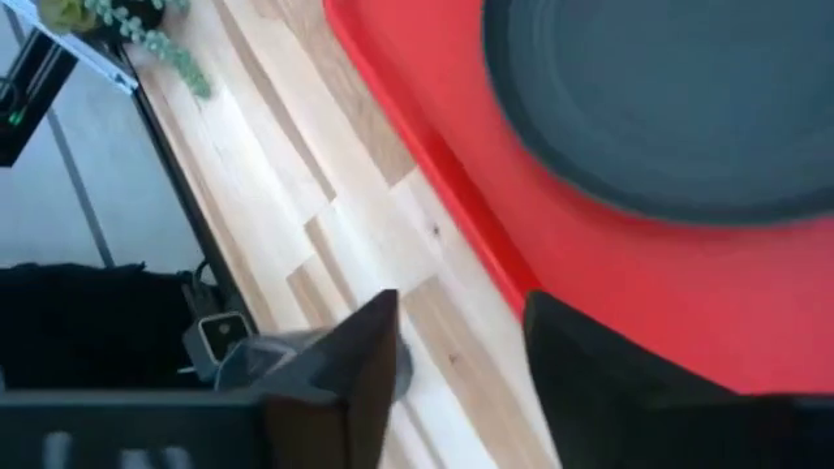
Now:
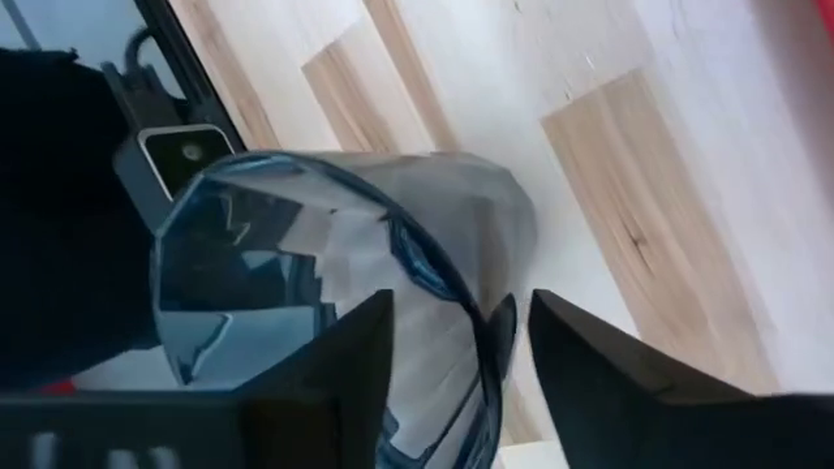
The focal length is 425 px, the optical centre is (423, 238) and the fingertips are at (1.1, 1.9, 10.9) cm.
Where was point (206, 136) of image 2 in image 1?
[233, 319]
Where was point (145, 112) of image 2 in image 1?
[201, 308]
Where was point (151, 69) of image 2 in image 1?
[206, 283]
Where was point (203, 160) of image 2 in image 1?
[231, 333]
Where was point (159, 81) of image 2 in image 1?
[210, 289]
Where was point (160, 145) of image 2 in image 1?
[209, 326]
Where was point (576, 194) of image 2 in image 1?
[420, 337]
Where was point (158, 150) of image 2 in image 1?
[207, 329]
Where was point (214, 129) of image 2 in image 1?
[238, 315]
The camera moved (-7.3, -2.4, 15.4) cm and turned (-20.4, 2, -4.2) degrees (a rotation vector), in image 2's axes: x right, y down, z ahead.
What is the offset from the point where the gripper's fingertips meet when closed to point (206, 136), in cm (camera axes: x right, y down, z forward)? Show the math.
Match in image 1: (233, 319)
Lens distortion: small, but the point shifts too little to triangulate reliably
Depth ≈ 20.5 cm
Right of the camera ≈ -10.6 cm
Down from the camera ≈ -5.0 cm
Offset = (right, down, depth) − fingertips = (-10.6, -5.0, 20.5) − (1.1, 1.9, 10.9) = (-11.7, -6.9, 9.6) cm
Would closing now pinch that exact spot? no
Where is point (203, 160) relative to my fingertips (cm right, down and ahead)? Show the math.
Match in image 1: (231, 333)
Lens distortion: small, but the point shifts too little to triangulate reliably
Depth ≈ 19.9 cm
Right of the camera = (x − centre x) × depth ÷ focal length = (203 − 423) × 19.9 ÷ 425 = -10.3 cm
Down from the camera = (y − centre y) × depth ÷ focal length = (160 − 238) × 19.9 ÷ 425 = -3.7 cm
Offset = (right, down, depth) − fingertips = (-10.3, -3.7, 19.9) − (1.1, 1.9, 10.9) = (-11.4, -5.6, 9.0) cm
Would closing now pinch that exact spot? no
